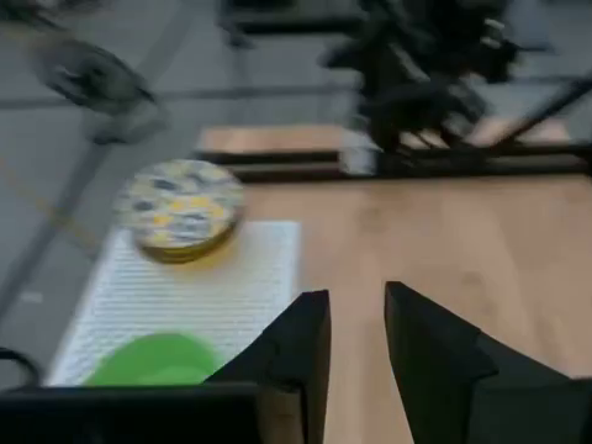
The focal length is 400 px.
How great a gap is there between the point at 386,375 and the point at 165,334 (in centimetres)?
29.9

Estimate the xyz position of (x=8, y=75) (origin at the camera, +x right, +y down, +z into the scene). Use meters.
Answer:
(-1.958, -0.995, 2.799)

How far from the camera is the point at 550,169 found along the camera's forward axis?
0.701 m

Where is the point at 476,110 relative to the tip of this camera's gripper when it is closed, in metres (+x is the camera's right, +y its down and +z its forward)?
(0.146, -0.120, 0.240)

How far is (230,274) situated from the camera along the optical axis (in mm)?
446

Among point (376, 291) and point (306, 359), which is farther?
point (376, 291)

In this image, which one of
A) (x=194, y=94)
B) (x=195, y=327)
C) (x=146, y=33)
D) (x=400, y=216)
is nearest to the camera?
(x=195, y=327)

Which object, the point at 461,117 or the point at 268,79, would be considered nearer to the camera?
the point at 461,117

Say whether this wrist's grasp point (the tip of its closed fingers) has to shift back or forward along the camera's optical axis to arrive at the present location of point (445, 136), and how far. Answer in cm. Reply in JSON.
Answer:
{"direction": "forward", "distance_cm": 26.5}

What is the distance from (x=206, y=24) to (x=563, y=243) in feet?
10.277

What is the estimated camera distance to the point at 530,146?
728 mm

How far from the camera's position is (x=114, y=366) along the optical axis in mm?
329

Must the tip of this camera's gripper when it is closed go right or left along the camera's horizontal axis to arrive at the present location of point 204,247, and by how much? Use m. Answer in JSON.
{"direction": "left", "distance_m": 0.105}

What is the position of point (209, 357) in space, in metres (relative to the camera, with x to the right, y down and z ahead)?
(-0.070, 0.110, 0.327)

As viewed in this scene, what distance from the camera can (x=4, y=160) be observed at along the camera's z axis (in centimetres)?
216.9

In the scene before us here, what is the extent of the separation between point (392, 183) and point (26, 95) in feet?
9.114

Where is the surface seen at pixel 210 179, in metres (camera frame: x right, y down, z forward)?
(-0.092, -0.046, 0.436)

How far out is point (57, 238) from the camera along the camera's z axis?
1.757 meters

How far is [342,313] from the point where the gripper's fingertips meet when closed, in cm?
47.8

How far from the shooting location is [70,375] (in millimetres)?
386

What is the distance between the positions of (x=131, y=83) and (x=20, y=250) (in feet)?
3.496

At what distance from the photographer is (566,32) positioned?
2612 mm

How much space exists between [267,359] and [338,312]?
1.715 ft

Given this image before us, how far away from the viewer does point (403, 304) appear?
3.49 inches

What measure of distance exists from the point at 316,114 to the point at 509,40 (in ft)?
6.138

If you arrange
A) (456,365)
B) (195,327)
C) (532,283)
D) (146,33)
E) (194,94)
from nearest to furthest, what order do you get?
(456,365), (195,327), (532,283), (194,94), (146,33)

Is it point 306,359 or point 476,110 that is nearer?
point 306,359
